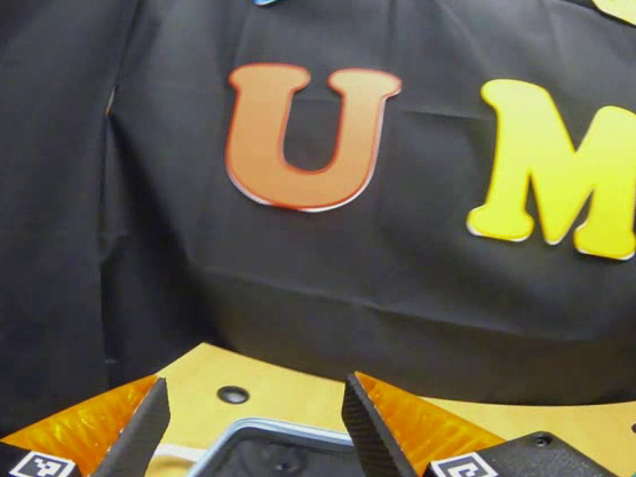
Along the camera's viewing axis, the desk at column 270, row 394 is 0.524 meters out.
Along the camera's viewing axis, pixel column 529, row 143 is 0.512 meters out.
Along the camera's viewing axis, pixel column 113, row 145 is 0.611 meters out.
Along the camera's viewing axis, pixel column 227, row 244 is 0.633 meters out.
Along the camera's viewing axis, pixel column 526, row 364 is 0.546 meters out.
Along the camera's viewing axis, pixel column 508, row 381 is 0.557 meters out.
